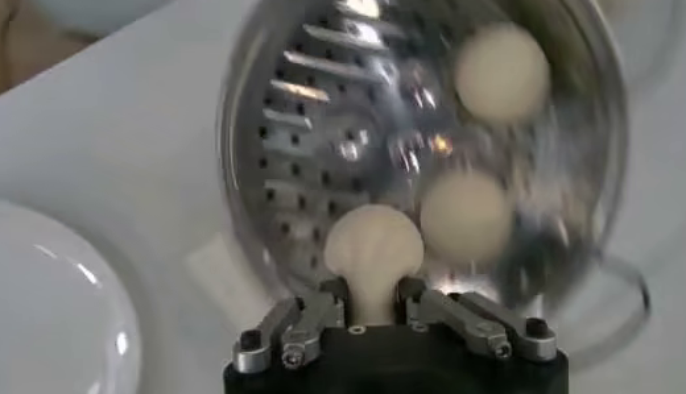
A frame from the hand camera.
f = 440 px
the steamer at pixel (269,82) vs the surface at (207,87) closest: steamer at pixel (269,82)
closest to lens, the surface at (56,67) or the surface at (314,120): surface at (314,120)
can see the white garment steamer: 0
